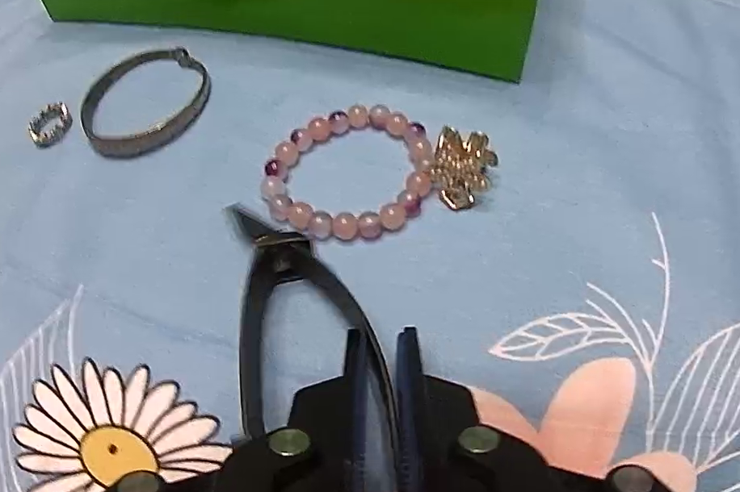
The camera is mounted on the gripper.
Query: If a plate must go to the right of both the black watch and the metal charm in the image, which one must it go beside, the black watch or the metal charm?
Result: the metal charm
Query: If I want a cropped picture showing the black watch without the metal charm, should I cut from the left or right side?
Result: right
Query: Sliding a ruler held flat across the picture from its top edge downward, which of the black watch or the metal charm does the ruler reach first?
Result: the metal charm
